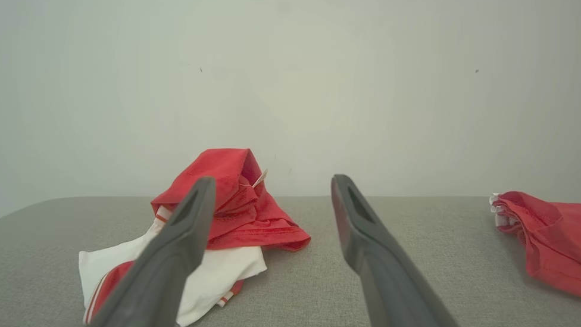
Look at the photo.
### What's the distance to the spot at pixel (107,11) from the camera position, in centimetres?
66 centimetres from the camera.

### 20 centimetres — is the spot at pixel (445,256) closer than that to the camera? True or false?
false

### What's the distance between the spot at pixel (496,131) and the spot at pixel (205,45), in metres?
roughly 0.64 metres

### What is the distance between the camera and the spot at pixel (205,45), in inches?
About 25 inches.

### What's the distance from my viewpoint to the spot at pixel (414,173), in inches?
The depth is 25 inches.

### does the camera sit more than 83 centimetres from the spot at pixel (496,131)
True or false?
false

